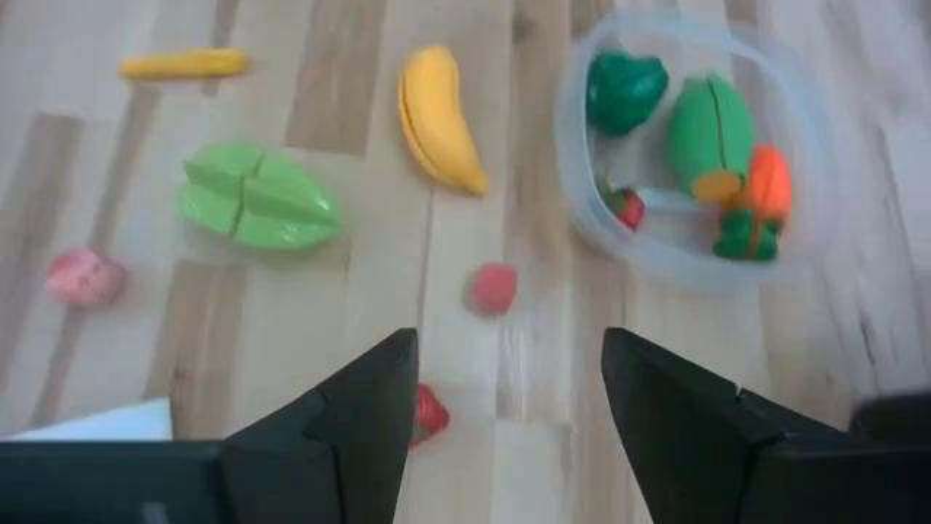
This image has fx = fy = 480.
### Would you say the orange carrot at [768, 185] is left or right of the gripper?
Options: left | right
right

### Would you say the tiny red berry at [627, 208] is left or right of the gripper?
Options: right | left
right

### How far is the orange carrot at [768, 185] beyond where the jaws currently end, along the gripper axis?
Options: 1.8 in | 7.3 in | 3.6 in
7.3 in

